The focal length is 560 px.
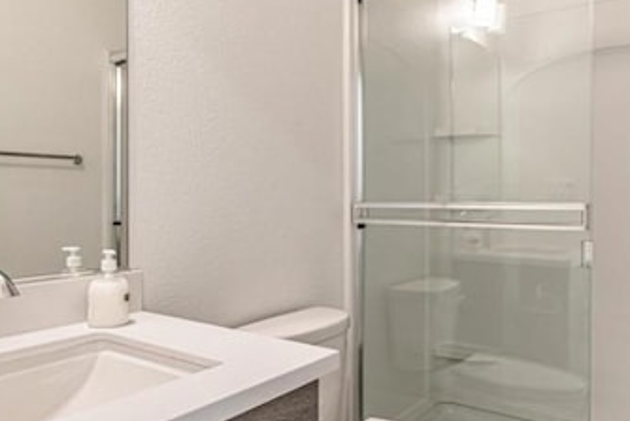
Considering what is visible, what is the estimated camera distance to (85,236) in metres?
1.22

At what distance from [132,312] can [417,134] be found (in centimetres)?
131

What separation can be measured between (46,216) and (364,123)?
122 cm

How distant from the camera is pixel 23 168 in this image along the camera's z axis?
113 centimetres

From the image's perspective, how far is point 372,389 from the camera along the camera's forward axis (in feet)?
6.91

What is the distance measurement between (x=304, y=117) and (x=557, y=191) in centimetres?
83

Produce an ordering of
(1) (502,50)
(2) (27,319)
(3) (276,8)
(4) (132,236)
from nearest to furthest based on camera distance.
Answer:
1. (2) (27,319)
2. (4) (132,236)
3. (3) (276,8)
4. (1) (502,50)

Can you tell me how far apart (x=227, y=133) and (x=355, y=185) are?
679mm

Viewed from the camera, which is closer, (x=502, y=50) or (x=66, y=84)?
(x=66, y=84)

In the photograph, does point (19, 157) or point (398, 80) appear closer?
point (19, 157)

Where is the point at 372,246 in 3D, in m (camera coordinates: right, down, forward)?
(0.21, 0.13, 2.09)

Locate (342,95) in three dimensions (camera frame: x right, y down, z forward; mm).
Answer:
(99, -420, 2028)

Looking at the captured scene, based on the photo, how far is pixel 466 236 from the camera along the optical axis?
1991 millimetres

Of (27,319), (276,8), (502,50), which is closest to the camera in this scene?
(27,319)

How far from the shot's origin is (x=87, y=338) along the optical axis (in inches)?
41.3

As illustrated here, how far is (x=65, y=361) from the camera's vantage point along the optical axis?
1.02m

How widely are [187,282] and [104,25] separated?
0.64 m

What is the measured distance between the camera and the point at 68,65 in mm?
1199

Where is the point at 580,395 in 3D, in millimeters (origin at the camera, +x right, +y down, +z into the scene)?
(837, 583, 1786)

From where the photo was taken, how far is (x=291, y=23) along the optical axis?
177cm

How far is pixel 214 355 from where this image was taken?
0.92 metres

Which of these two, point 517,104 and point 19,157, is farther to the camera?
point 517,104

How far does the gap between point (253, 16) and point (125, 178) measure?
646mm
